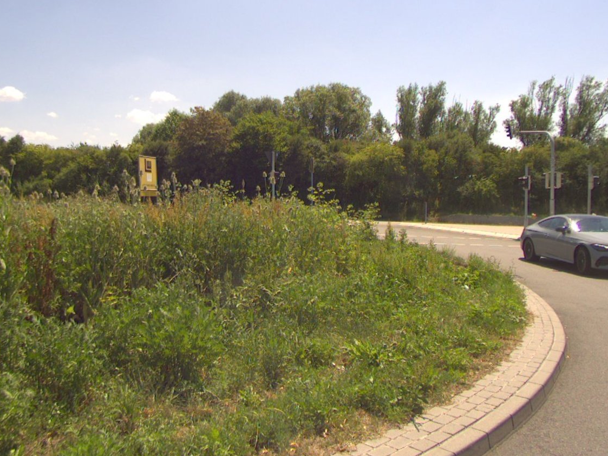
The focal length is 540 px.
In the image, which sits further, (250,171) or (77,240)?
(250,171)

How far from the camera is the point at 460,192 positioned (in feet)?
171

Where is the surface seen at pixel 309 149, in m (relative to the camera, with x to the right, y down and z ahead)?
(0.46, -7.52, 54.08)

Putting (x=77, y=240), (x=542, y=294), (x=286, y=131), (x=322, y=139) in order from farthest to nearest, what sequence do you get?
(x=322, y=139) → (x=286, y=131) → (x=542, y=294) → (x=77, y=240)

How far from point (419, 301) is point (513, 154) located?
165 ft

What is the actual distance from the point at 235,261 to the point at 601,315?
5901 millimetres

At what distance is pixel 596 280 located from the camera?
13276 mm

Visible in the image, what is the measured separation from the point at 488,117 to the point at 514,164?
39.1 ft

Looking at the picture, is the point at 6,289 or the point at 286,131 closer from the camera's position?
the point at 6,289

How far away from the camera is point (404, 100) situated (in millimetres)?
62779

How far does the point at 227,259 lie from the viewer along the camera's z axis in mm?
6879

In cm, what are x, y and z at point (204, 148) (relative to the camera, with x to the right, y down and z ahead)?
(-1030, -783, 5428)

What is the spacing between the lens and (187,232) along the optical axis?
6790mm

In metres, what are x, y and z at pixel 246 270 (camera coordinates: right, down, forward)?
(-0.75, 0.53, 6.88)

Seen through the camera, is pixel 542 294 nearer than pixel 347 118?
Yes

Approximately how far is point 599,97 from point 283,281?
61.6 metres

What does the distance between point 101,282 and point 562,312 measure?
6.96 m

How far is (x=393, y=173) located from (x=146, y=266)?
48.1m

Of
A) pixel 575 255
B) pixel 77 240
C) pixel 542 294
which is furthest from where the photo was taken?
pixel 575 255

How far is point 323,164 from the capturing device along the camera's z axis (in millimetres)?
52513

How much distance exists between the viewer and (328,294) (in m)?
6.75

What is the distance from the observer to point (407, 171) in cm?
5190

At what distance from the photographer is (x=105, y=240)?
5656 millimetres
